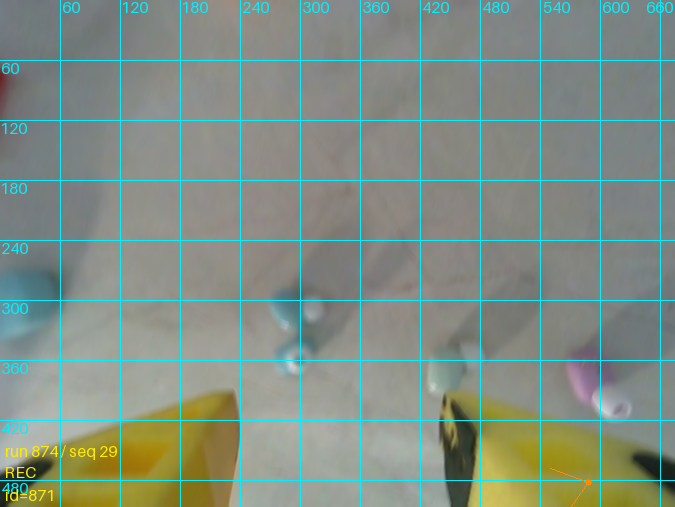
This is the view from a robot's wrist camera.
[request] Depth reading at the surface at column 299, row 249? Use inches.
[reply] 8.5 inches
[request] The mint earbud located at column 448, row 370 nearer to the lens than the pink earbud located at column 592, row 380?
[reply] No
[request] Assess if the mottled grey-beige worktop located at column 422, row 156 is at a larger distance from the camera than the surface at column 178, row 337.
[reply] No
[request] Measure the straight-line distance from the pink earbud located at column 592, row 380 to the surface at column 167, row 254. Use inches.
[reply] 8.6 inches
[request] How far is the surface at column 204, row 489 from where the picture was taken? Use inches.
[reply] 2.8 inches
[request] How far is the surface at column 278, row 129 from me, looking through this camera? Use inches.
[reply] 8.6 inches
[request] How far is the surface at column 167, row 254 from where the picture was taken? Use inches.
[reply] 9.6 inches
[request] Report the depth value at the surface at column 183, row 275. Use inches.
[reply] 9.5 inches
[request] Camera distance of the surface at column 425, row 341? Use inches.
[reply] 7.6 inches
